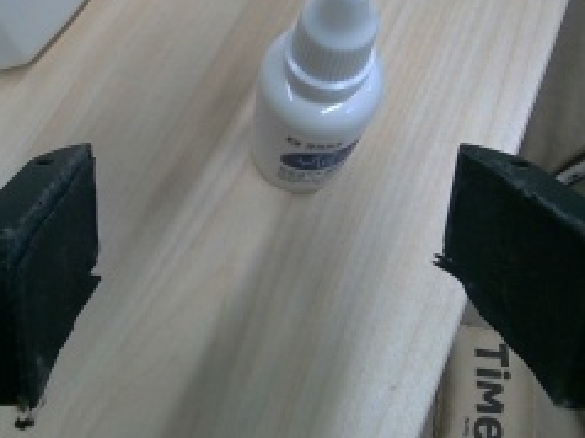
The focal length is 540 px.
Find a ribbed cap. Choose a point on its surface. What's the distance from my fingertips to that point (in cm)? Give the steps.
Where the fingertips would meet: pixel (271, 178), depth ~ 11.4 cm
Ribbed cap: pixel (335, 28), depth ~ 10.3 cm
Forward = object depth - fingertip depth = 10.3 - 11.4 = -1.1 cm
Right of the fingertips ~ 1.1 cm
Down from the fingertips ~ -3.0 cm
Straight-line distance = sqrt(forward**2 + right**2 + down**2) = sqrt((-1.1)**2 + 1.1**2 + (-3.0)**2) = 3.4 cm
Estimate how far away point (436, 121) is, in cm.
18.2
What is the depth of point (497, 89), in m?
0.19
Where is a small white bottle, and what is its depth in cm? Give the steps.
Position in the image: (318, 94)
Opposite edges: (269, 54), (375, 107)
Span in the image = sqrt((375 - 269)**2 + (107 - 54)**2) = 119 px
Real span ~ 2.8 cm
Distance = focal length * real span / span in the image = 540 * 2.8 / 119 = 12.7 cm
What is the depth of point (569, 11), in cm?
31.1
